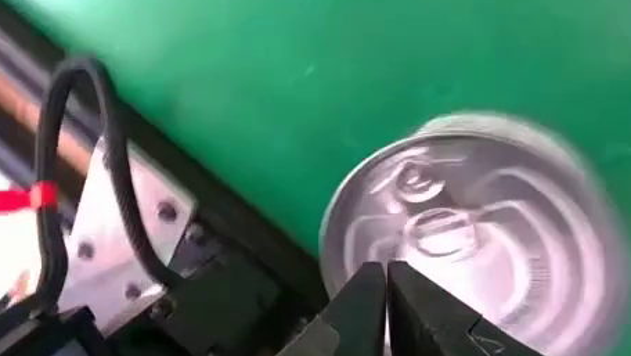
the surface at 397,324 depth from viewpoint	0.084m
the silver-topped tin at pixel 472,237 distance from lens	0.114m
d_depth(the surface at 294,276, the surface at 440,4)	0.033m
the black rail at pixel 6,31 depth (from camera)	0.199m
the silver-topped tin at pixel 472,237 distance from the surface at 294,276	0.078m
